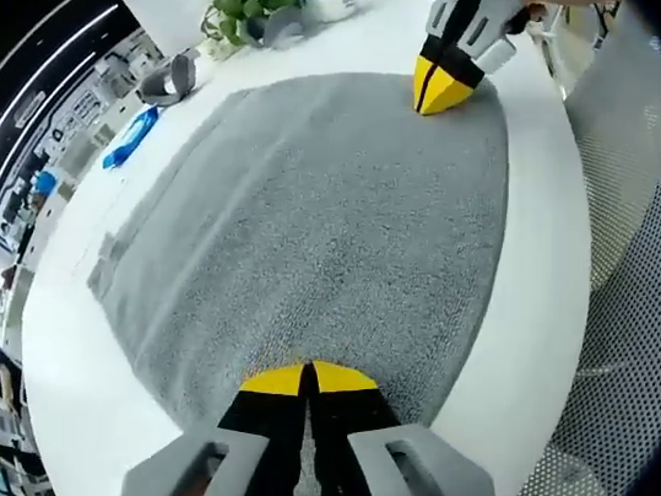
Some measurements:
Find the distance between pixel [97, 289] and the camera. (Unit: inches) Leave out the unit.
8.6
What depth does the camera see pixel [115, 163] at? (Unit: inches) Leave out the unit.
15.8
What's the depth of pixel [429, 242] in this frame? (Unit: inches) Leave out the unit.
5.2
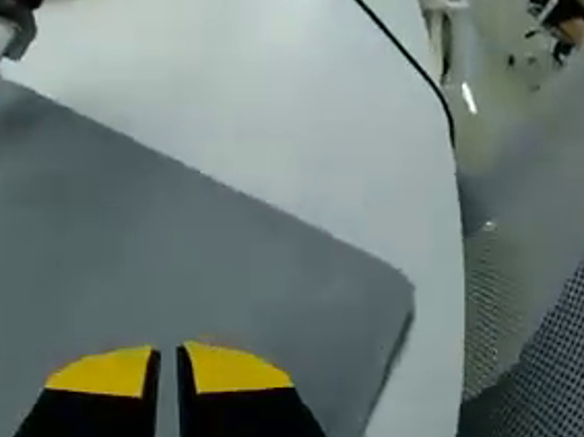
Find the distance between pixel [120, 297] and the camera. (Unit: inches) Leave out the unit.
7.6
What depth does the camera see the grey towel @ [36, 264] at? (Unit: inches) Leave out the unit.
7.5
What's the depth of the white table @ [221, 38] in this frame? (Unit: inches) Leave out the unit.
15.4
